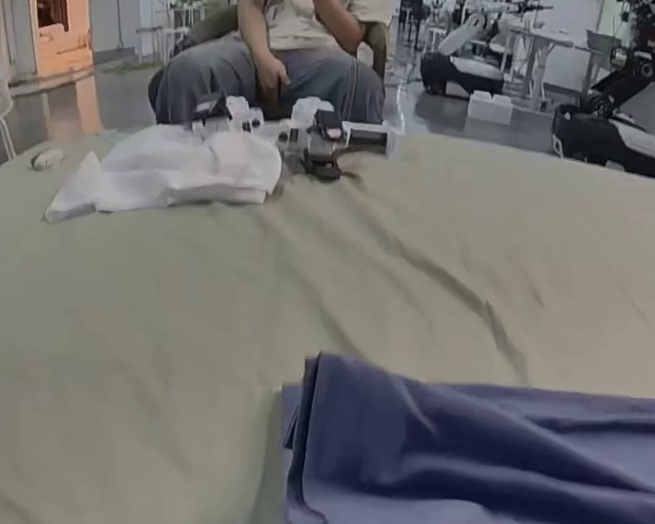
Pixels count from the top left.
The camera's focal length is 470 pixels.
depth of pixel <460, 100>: 149.9 in.
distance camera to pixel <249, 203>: 24.7 in.
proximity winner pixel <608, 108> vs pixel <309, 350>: Pixel <309, 350>.
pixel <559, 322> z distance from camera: 17.0 in.
